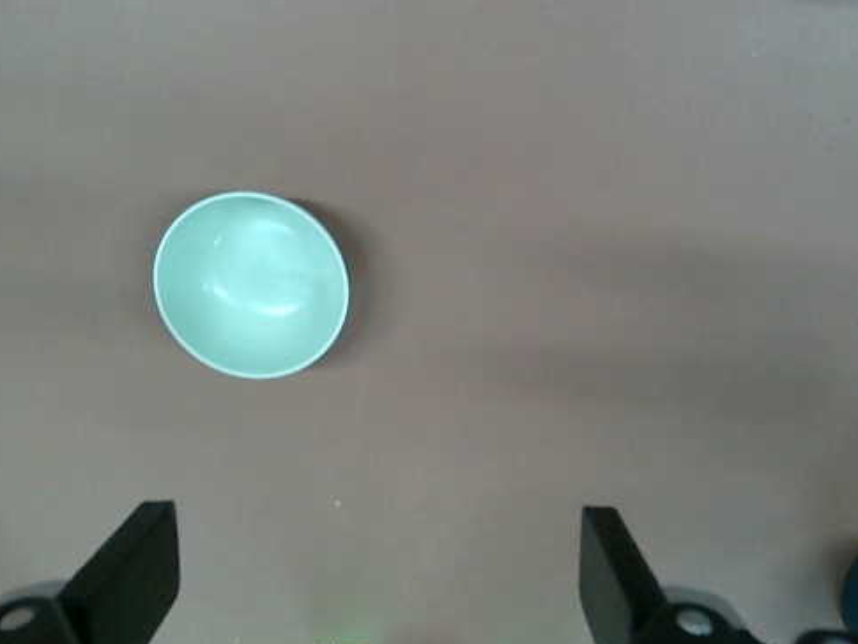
Prompt: how far do the fingers have to go forward to get to the blue bowl at <252, 276>
Roughly is fine.
Response: Estimated 36 centimeters.

Prompt: The blue bowl at <252, 276> - right of the hand or not?
Response: No

